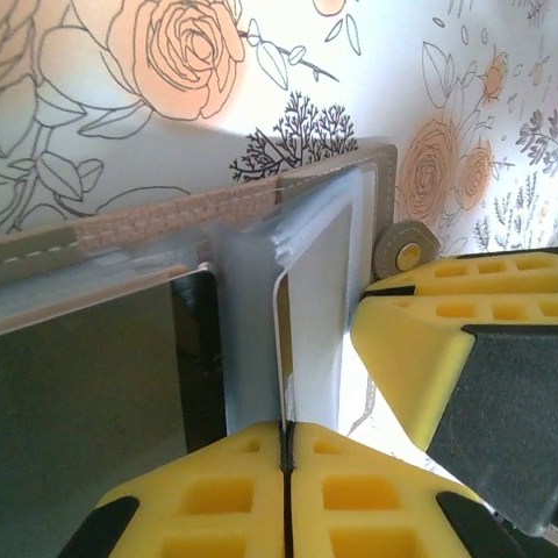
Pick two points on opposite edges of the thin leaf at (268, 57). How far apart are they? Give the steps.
Actual size ≈ 1.1 cm
Endpoints: (259, 44), (287, 82)
Size in pixels = √((287 − 259)² + (82 − 44)²) = 47 px
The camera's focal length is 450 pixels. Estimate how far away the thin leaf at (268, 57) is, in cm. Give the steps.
Distance from the camera = focal length × actual size / size in pixels = 450 × 1.1 / 47 = 10.5 cm
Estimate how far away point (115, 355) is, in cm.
7.9
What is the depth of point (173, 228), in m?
0.086
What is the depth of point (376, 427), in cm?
19.3
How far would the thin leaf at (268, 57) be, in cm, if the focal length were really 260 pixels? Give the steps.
Distance from the camera = focal length × actual size / size in pixels = 260 × 1.1 / 47 = 6.1 cm
